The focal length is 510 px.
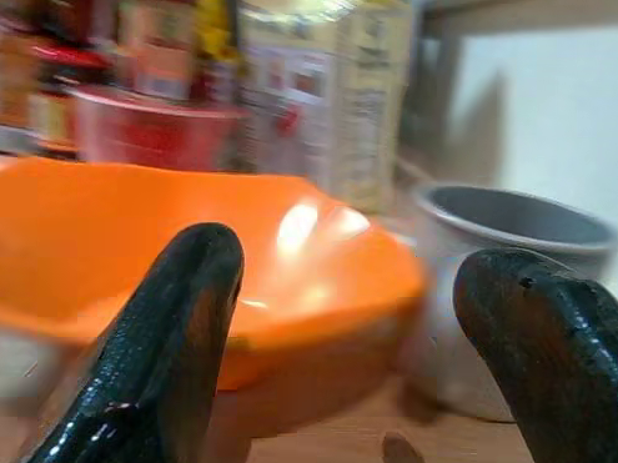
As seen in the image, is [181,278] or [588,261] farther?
[588,261]

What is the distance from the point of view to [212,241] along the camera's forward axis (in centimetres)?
9.2

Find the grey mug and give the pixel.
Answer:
(505, 230)

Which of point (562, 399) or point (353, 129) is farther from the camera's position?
point (353, 129)

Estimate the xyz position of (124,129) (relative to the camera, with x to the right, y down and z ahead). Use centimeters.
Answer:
(-13.5, -7.5, 37.3)

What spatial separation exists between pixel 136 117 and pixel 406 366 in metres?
0.266

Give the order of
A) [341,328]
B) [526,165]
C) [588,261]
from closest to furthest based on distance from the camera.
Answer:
[341,328], [588,261], [526,165]

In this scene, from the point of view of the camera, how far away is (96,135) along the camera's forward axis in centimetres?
38.5

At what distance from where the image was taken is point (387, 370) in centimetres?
22.9

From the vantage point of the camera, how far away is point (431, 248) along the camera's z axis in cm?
20.7

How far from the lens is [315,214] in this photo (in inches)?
10.62

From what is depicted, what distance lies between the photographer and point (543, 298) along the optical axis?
2.89 inches

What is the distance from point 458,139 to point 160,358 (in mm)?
464

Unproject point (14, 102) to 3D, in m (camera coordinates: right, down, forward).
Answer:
(-0.286, -0.125, 0.494)

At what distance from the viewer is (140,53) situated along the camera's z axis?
39.6 centimetres

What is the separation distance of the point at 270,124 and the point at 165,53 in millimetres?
121

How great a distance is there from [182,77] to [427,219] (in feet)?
0.915

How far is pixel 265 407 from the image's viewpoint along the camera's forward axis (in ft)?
0.646
